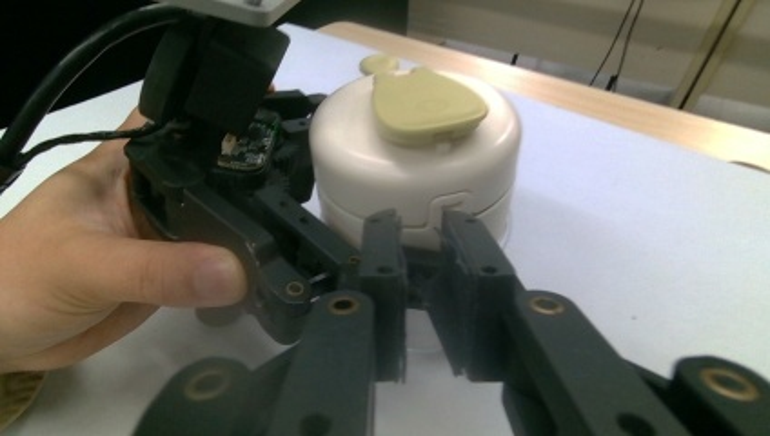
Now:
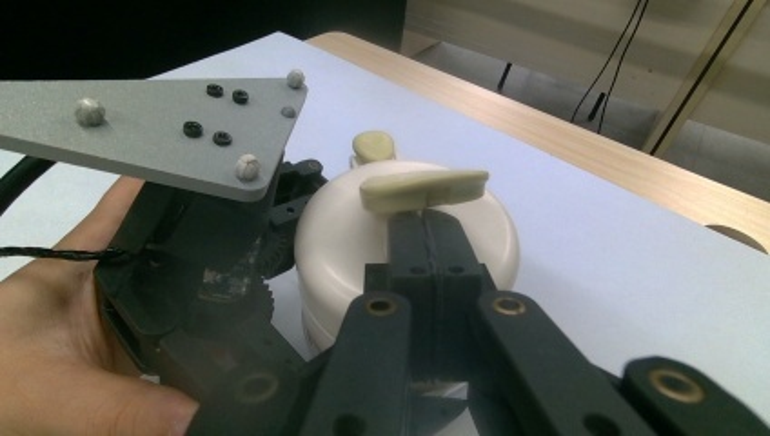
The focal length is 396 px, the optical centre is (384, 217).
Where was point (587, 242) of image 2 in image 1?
[603, 179]
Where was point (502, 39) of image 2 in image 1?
[505, 30]
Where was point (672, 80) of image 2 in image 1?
[683, 56]
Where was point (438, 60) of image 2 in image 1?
hidden
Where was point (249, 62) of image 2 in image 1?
hidden
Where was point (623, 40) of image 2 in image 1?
[629, 20]
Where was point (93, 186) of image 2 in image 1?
hidden
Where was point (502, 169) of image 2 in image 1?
hidden
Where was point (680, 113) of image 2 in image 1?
[693, 88]
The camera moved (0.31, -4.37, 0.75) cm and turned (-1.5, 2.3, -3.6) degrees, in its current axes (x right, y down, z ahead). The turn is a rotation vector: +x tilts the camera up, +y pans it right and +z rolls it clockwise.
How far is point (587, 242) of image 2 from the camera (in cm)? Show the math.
Match in image 1: (603, 179)
Lens distortion: small
Without the rotation = (603, 179) rotated by (1.5, -2.3, 3.6) degrees = (585, 183)
Parallax in y = 183 − 242 = -59 px
Pixels from centre = 183 − 217 = -34 px
Depth = (focal length × move down − pixels from centre × move ahead) ÷ parallax = (396 × (-4.37) − (-34) × 0.75) ÷ (-59) = (-1730.52 − (-25.5)) ÷ (-59) = -1705.02 ÷ (-59) = 28.9 cm
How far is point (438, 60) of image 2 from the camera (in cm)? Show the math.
Match in image 1: hidden, so can't triangulate
Estimated depth ≈ 187.9 cm
